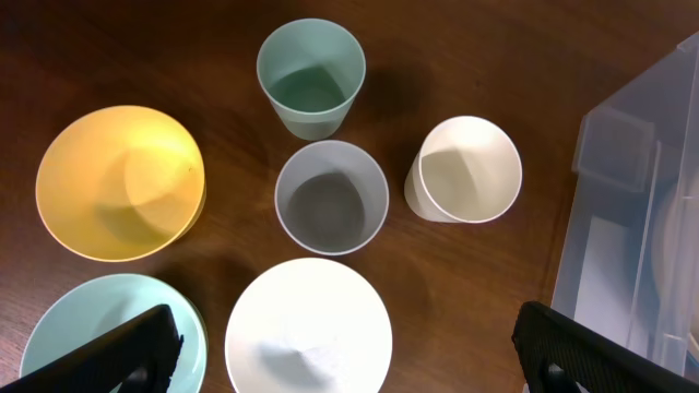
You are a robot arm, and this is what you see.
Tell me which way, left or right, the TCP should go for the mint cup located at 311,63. Left.
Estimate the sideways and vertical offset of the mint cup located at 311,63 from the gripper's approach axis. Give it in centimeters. Go 3.3 cm left and 4.2 cm up.
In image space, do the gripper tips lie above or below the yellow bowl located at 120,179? In the picture, the gripper tips are below the yellow bowl located at 120,179.
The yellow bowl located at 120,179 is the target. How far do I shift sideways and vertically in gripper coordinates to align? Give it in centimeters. Shift 19.8 cm left and 4.7 cm down.
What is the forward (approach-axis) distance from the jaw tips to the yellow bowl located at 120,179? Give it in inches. 8.2 in from the fingertips.
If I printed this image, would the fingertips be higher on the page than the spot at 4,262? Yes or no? No.
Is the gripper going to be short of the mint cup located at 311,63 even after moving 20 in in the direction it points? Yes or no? No.
